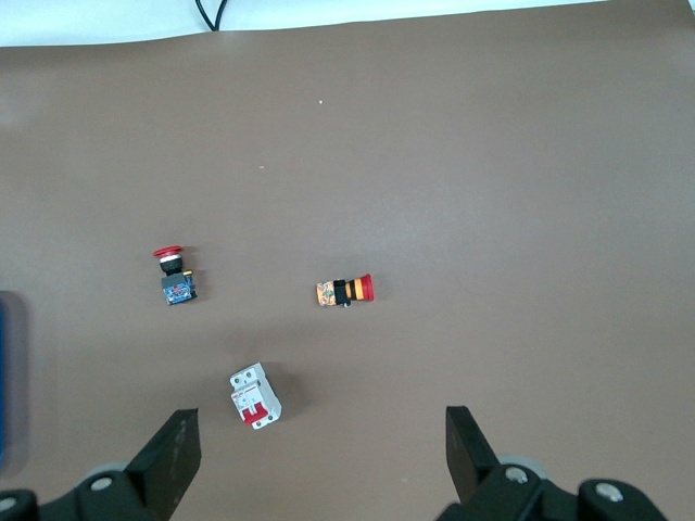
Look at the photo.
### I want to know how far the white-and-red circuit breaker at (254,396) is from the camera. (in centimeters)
53.6 centimeters

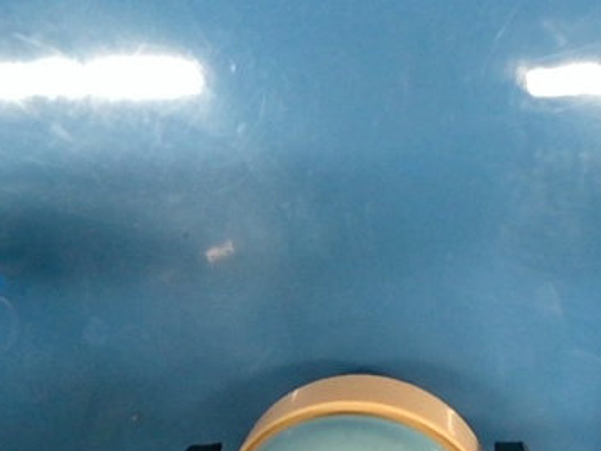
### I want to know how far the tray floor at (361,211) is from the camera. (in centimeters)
16.4 centimeters

